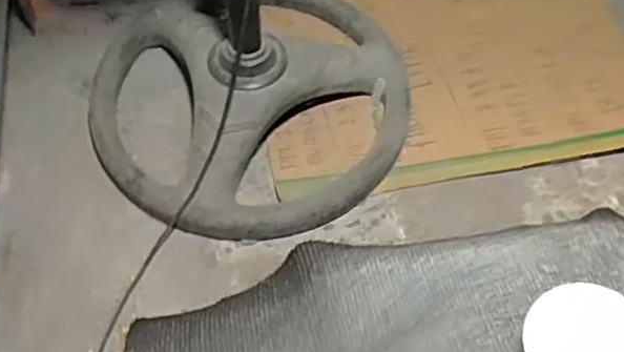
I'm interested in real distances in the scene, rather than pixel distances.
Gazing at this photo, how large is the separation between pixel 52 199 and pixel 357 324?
1.524ft

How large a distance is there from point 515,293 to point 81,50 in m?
0.70

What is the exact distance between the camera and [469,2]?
1028mm

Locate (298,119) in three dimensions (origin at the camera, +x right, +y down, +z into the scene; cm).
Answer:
(-1.8, -7.6, 92.4)

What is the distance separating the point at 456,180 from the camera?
0.86 metres

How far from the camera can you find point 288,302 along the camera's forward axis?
57.3cm

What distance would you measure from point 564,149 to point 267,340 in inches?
20.12

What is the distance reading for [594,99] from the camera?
92.9 centimetres

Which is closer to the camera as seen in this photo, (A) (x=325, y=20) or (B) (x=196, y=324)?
(B) (x=196, y=324)

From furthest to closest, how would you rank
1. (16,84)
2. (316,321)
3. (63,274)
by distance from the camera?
(16,84) → (63,274) → (316,321)

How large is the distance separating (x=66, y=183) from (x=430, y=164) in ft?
1.48

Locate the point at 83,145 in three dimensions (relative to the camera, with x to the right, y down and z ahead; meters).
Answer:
(-0.291, -0.039, 0.877)

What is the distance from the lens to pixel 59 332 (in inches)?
29.46

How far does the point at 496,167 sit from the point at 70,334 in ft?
1.76

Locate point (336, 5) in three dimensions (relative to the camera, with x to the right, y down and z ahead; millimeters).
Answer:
(35, -242, 986)

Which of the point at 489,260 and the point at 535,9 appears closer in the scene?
the point at 489,260

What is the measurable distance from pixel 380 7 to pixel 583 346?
32.98 inches

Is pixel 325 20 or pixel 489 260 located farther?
pixel 325 20

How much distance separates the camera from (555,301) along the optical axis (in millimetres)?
239

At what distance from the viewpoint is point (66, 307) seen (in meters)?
0.76

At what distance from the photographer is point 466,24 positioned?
1008mm

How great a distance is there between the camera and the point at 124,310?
2.507 ft

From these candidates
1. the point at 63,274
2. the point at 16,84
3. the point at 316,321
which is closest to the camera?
the point at 316,321
